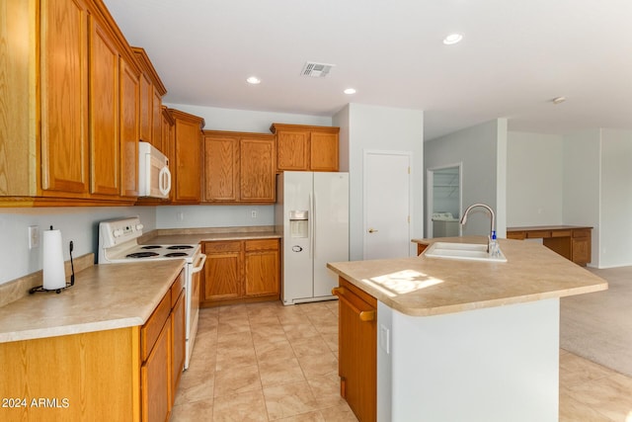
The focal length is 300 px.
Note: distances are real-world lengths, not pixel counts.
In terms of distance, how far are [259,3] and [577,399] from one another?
3.41 meters

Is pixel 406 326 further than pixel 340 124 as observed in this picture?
No

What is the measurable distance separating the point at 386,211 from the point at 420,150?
42.3 inches

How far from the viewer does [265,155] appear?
4137 mm

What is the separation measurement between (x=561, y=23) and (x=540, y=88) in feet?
5.01

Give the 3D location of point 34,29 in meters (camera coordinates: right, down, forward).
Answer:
(-0.99, -0.64, 1.04)

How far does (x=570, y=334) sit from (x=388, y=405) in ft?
8.77

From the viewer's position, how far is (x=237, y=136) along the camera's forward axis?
4.05m

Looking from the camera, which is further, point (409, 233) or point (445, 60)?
point (409, 233)

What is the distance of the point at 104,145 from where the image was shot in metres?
1.54

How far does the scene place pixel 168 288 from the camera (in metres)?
1.73

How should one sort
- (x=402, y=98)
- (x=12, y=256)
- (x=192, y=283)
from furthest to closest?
(x=402, y=98) > (x=192, y=283) > (x=12, y=256)

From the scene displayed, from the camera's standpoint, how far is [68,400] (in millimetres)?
1129

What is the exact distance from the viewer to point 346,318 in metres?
1.89

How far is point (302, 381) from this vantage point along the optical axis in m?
2.21

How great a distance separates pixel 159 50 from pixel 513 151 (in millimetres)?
6155

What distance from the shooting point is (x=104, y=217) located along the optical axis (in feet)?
8.07

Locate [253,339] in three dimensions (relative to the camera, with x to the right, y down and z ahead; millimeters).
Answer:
(-617, 1263, 2908)

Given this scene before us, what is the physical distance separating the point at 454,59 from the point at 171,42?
252cm

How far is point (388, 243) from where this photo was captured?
4.25 meters

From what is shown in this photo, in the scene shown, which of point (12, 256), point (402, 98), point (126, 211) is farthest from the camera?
point (402, 98)

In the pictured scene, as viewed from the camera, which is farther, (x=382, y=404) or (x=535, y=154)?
(x=535, y=154)

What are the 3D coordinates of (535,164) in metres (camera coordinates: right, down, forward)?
(4.43, -0.94, 5.96)
